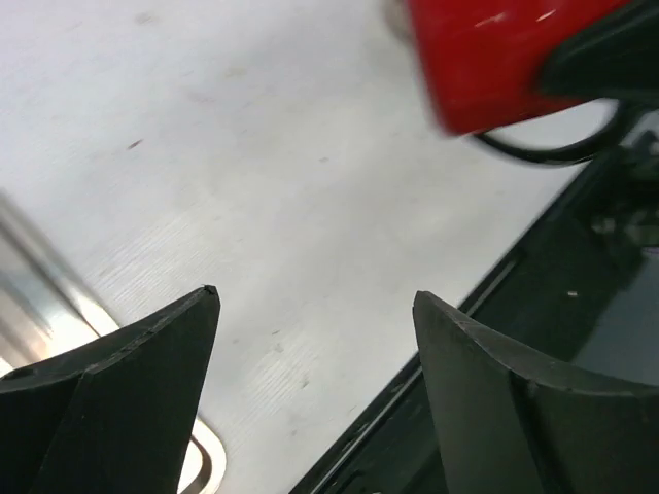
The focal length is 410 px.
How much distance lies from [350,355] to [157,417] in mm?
330

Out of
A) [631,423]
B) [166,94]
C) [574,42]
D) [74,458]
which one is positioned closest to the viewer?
[631,423]

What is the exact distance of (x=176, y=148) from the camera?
1.279 ft

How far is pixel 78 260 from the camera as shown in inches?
13.99

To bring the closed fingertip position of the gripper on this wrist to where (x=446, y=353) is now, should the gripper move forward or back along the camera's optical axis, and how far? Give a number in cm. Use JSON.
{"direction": "back", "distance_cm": 4.2}

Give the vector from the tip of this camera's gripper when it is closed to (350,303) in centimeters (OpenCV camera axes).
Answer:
(2.9, 3.6, 27.3)

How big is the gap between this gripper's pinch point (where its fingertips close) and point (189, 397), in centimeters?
5.3

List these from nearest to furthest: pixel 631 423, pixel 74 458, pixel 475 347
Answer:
pixel 631 423
pixel 74 458
pixel 475 347

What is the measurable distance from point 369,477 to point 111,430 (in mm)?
389

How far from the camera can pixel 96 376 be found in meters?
0.074

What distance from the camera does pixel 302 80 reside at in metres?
0.434

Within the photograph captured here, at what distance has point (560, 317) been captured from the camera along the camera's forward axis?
49.6 centimetres

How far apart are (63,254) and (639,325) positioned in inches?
26.75

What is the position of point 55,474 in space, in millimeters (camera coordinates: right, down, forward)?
(-46, 37, 67)

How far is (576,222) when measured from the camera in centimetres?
51.8

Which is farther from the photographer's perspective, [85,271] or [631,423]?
[85,271]

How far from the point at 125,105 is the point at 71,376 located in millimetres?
378

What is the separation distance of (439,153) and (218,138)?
0.818 feet

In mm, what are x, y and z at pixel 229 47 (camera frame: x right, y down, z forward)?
(-102, -211, 416)

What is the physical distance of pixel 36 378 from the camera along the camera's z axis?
0.070m

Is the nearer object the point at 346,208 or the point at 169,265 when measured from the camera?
the point at 169,265

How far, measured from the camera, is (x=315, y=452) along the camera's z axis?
0.396 m

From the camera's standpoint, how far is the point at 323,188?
428 mm

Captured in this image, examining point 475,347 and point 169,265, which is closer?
point 475,347

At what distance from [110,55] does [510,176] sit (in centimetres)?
45.9

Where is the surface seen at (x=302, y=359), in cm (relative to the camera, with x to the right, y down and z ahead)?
(-2.5, 10.7, 40.1)

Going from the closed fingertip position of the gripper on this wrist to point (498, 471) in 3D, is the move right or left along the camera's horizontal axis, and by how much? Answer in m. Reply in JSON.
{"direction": "right", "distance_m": 0.038}
